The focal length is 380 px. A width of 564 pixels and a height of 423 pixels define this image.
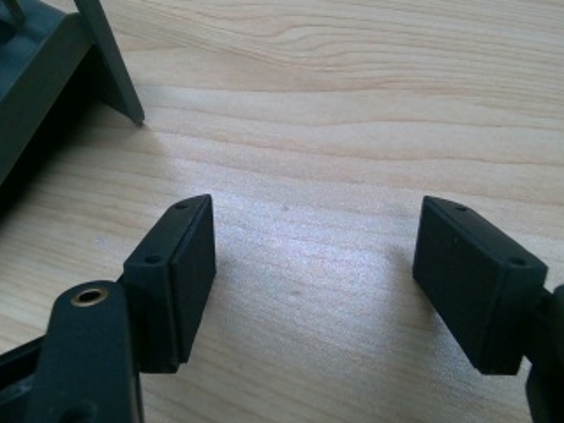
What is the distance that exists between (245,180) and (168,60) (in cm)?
6.5

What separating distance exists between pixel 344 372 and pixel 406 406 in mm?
16

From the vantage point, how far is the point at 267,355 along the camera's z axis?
0.098 metres

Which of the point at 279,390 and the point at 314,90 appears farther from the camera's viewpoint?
the point at 314,90

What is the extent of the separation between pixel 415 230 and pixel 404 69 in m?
0.068

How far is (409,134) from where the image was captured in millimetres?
131

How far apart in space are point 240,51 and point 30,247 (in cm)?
10.1

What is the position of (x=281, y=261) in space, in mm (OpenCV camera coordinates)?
(0, 14, 110)

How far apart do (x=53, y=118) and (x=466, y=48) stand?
0.159 m

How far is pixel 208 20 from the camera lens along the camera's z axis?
0.161 m

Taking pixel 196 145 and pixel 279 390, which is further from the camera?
pixel 196 145

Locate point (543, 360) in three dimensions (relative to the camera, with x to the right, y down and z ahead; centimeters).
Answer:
(4.2, 2.4, 6.1)

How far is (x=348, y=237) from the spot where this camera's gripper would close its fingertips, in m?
0.010

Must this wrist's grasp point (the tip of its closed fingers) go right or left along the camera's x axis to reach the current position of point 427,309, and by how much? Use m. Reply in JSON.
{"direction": "right", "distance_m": 0.029}

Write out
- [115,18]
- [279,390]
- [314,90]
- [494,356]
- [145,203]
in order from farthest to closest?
[115,18]
[314,90]
[145,203]
[279,390]
[494,356]

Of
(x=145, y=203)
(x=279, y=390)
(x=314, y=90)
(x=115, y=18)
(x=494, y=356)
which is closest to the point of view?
(x=494, y=356)

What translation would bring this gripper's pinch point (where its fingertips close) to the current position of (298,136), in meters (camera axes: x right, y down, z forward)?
(-0.004, -0.032, 0.019)

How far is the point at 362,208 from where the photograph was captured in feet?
0.385

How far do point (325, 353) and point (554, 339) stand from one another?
0.053 m

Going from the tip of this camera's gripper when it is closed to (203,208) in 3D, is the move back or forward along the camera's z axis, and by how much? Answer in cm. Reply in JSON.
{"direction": "back", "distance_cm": 2.5}

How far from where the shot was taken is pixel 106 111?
0.447ft

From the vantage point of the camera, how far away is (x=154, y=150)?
12.8 centimetres

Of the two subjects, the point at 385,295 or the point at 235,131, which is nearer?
the point at 385,295

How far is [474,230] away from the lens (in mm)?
75

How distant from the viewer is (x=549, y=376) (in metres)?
0.060

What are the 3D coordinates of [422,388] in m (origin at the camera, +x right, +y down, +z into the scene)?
(0.034, 0.044, 0.093)

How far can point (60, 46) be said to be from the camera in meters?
0.096
